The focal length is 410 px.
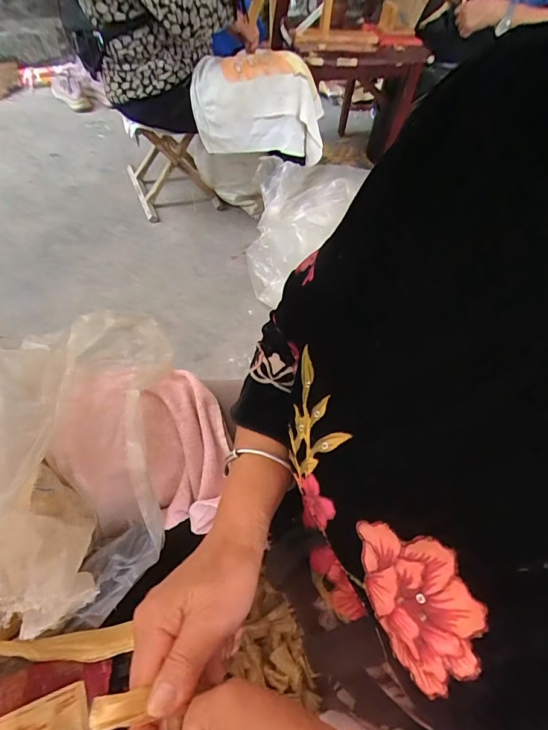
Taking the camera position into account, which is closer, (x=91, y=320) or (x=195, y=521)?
(x=195, y=521)

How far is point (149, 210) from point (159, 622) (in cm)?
131.8

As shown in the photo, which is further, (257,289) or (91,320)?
(257,289)

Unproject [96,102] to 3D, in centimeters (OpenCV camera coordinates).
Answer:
(-75.8, -111.8, 175.5)

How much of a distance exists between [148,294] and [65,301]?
22.0cm

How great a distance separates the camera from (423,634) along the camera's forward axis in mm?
210

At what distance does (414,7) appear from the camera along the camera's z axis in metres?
1.898

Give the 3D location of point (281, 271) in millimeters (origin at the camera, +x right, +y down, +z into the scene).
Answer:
(18, -228, 1005)

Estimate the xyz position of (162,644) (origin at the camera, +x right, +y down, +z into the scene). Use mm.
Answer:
(-65, 161, 237)

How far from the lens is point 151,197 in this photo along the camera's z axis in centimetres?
133.3

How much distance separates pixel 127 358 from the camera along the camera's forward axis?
0.478 meters

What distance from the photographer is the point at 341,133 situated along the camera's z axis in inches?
68.39

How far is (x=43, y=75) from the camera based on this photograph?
1.885 metres

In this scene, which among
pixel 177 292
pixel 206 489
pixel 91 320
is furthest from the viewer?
pixel 177 292

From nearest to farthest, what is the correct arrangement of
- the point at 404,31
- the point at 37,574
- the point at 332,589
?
the point at 332,589
the point at 37,574
the point at 404,31

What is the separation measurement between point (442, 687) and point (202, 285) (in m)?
1.100

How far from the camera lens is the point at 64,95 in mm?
1772

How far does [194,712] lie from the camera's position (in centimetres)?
21.6

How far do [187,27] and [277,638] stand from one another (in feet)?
3.645

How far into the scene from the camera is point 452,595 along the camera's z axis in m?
0.201

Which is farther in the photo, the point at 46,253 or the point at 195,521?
the point at 46,253

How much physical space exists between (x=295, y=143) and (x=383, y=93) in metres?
0.656
